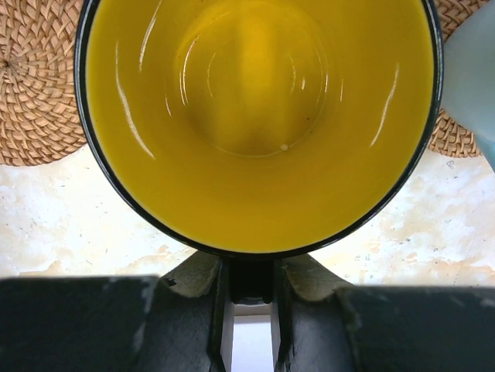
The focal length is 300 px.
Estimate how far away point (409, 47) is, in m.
0.082
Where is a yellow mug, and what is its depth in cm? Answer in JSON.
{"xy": [257, 125], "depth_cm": 15.3}
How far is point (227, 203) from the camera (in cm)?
10.5
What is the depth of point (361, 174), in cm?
9.6
